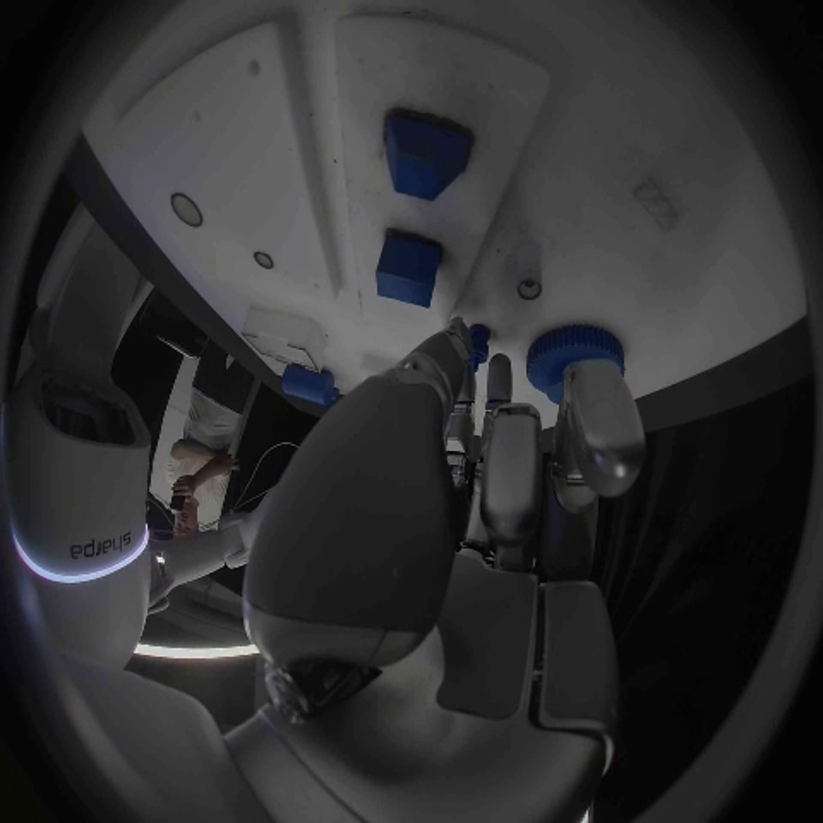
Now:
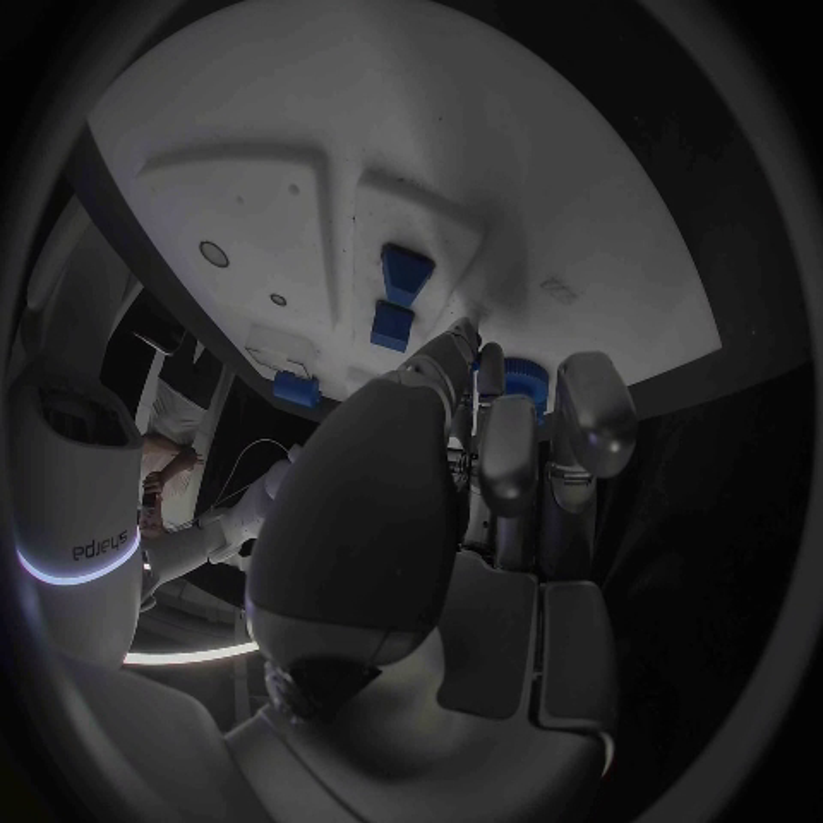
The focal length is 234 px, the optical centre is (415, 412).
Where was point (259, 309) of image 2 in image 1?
[249, 280]
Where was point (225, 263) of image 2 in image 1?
[199, 219]
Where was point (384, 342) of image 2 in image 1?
[398, 289]
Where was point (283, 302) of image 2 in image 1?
[270, 262]
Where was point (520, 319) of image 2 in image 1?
[599, 257]
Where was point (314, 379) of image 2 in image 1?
[326, 373]
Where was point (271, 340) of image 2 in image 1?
[270, 323]
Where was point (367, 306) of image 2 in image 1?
[372, 241]
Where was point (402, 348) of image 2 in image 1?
[425, 300]
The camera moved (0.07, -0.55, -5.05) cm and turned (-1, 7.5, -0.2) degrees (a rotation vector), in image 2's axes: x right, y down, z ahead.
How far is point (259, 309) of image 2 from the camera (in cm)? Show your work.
Same point in image 1: (249, 280)
Lens distortion: too large to triangulate
Depth ~ 15.2 cm
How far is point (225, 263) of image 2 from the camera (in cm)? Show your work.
Same point in image 1: (199, 219)
Lens distortion: too large to triangulate
Depth ~ 10.7 cm
